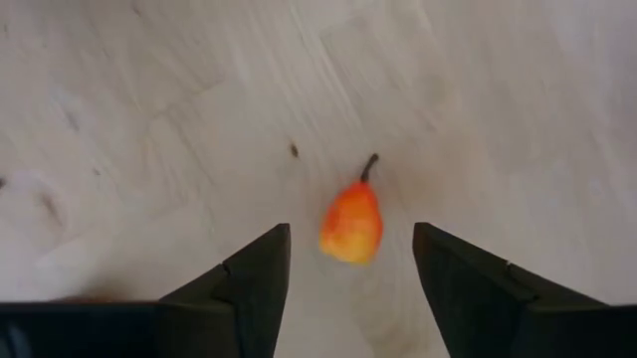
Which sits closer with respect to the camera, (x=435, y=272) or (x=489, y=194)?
(x=435, y=272)

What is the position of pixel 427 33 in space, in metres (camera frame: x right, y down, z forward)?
(0.049, -0.068, 0.146)

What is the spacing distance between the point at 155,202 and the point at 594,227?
0.719ft

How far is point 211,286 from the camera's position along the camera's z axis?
0.063 metres

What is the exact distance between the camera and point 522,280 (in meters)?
0.064

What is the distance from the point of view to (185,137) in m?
0.157

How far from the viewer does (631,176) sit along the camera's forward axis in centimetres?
15.1

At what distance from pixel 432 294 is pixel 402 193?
72mm

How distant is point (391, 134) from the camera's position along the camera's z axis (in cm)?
15.3

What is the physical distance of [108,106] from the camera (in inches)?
6.18

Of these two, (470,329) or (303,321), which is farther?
(303,321)

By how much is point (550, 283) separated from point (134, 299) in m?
0.186

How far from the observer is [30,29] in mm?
153

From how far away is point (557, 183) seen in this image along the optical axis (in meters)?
0.153

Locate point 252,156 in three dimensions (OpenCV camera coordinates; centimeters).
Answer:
(-3.3, -1.2, 15.7)
